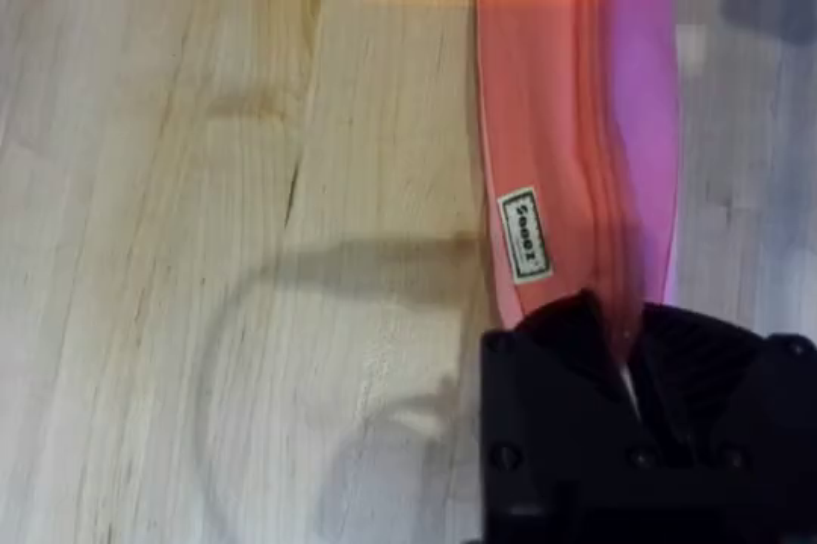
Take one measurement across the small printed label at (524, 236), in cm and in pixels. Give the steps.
True span ≈ 3.7 cm
Edge pixels: (514, 192), (534, 280)
Span in the image = √((534 - 514)² + (280 - 192)²) = 90 px
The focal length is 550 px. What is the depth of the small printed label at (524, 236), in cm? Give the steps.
Depth = focal length · true span / span in the image = 550 · 3.7 / 90 = 22.6 cm
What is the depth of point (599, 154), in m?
0.190
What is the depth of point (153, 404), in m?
0.250
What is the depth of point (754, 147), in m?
0.272
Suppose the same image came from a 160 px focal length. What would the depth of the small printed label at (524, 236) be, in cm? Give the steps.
Depth = focal length · true span / span in the image = 160 · 3.7 / 90 = 6.6 cm
